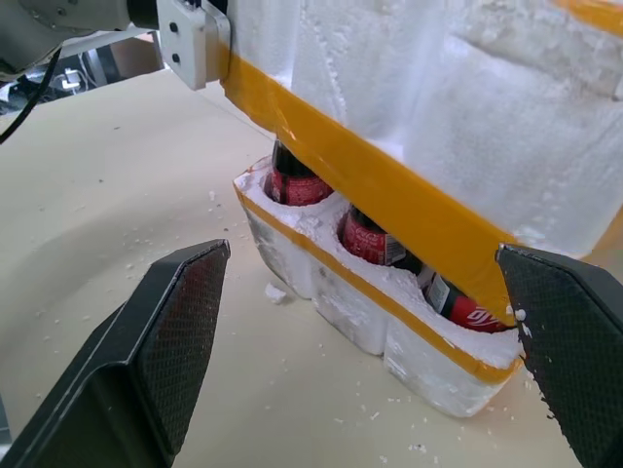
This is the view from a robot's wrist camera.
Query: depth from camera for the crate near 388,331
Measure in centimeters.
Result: 25.9
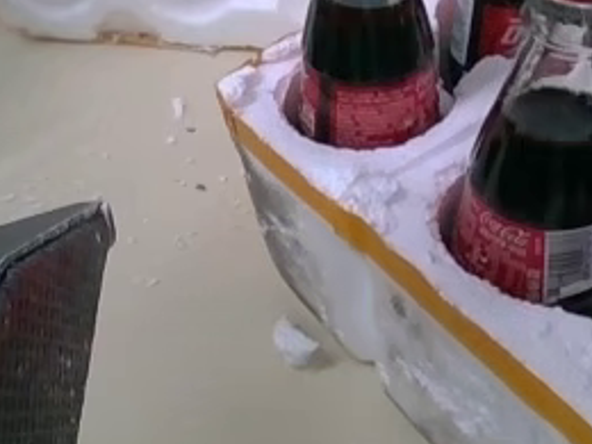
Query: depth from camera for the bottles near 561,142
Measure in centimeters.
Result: 23.8
